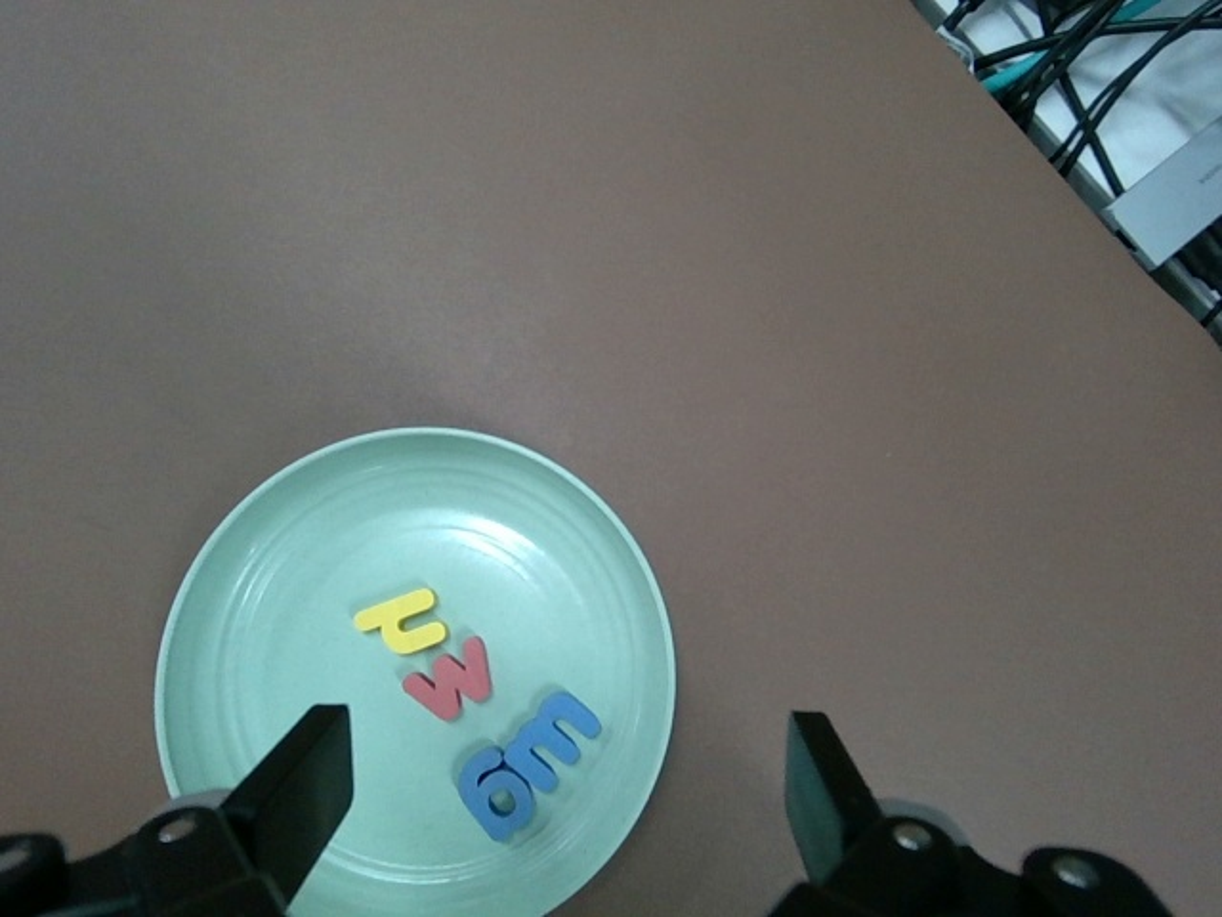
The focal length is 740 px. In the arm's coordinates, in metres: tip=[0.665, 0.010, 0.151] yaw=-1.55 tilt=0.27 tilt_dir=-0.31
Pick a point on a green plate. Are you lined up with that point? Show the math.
Green plate: at (287, 574)
Spot straight below the gripper: (562, 675)
Error right in the picture: about -0.114 m
Error up in the picture: about 0.043 m
Picture right, in the arm's axes = (cos(yaw), sin(yaw)) = (cos(-1.55), sin(-1.55)) = (0.021, -1.000)
Picture up, in the arm's axes = (-sin(yaw), cos(yaw)) = (1.000, 0.021)
Move = error right * picture right + error up * picture up = -0.114 * (0.021, -1.000) + 0.043 * (1.000, 0.021) = (0.041, 0.115) m
Goal = tip + move = (0.665, 0.010) + (0.041, 0.115) = (0.706, 0.125) m
Length of the move = sqrt(0.041^2 + 0.115^2) = 0.122 m
Lined up (within 0.02 m)? 0.122 >= 0.02, so no
